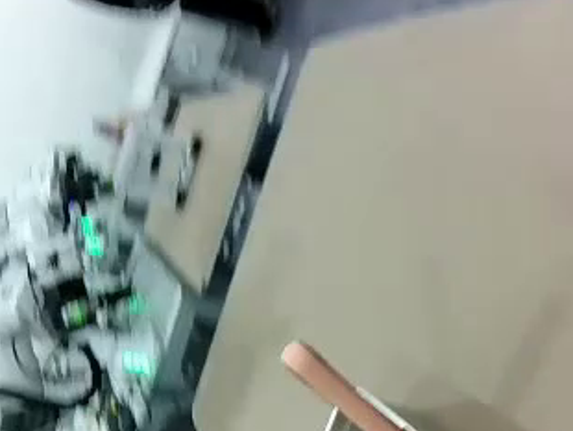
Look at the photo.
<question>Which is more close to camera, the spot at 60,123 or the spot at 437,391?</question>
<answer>spot at 437,391</answer>
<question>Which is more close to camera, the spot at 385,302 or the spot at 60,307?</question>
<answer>spot at 385,302</answer>
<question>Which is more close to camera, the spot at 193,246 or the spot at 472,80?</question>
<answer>spot at 472,80</answer>
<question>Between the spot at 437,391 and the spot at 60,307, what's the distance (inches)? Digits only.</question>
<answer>26.7</answer>
